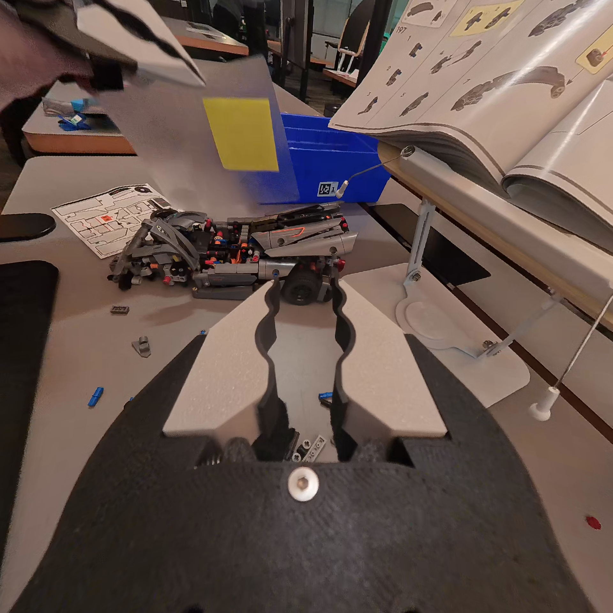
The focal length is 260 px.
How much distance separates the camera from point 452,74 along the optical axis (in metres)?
0.243

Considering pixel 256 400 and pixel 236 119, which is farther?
pixel 236 119

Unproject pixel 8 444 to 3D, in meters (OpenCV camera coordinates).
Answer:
(-0.215, 0.100, 0.186)

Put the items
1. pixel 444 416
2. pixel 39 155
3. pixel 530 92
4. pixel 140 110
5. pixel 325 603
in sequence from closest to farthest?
pixel 325 603 → pixel 444 416 → pixel 530 92 → pixel 140 110 → pixel 39 155

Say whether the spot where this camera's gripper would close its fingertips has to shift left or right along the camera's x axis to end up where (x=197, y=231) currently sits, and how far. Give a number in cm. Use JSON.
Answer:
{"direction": "left", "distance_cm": 14.3}

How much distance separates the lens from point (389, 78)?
306mm

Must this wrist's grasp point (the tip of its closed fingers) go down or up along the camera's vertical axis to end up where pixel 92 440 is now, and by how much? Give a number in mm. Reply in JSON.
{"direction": "down", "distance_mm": 122}

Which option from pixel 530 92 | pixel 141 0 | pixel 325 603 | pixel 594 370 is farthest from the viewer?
pixel 594 370

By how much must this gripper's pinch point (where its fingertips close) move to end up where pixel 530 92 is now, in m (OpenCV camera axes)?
(0.162, -0.140, 0.034)

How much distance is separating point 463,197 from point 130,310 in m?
0.347

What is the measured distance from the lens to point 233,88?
0.277 metres

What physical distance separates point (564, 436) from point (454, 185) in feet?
0.926

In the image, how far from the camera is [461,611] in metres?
0.036

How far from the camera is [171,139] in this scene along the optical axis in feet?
1.027

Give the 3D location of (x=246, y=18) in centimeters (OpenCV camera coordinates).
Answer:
(-78.6, -377.8, 337.6)

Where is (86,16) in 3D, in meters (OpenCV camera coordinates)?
(-0.176, -0.233, 0.206)

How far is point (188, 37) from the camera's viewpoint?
126.3cm

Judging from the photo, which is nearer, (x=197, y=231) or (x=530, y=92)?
(x=530, y=92)

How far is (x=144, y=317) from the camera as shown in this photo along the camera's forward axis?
287mm

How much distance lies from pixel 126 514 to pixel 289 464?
0.030m

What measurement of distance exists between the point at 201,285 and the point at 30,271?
18.1 cm

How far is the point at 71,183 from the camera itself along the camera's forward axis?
0.440 m

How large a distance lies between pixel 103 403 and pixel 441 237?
573 mm

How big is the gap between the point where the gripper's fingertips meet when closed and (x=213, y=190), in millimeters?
312

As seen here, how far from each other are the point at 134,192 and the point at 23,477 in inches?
16.68

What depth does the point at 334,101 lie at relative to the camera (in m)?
4.133

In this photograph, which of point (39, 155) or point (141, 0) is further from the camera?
point (39, 155)
